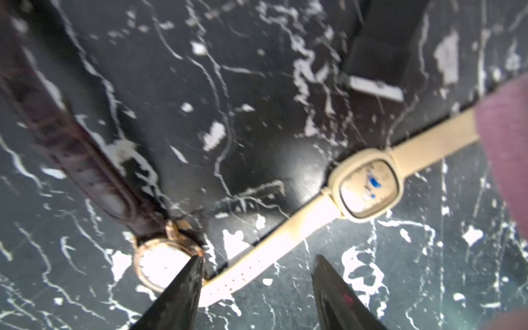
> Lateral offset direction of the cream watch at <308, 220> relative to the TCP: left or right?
Right.
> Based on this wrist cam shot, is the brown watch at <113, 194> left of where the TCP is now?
Yes.
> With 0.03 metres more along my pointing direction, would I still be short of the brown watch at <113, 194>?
No.
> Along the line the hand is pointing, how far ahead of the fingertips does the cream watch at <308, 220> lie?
1.6 centimetres.
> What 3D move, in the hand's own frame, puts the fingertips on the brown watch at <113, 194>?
Left by 7.4 centimetres; up by 3.3 centimetres; forward by 1.4 centimetres.
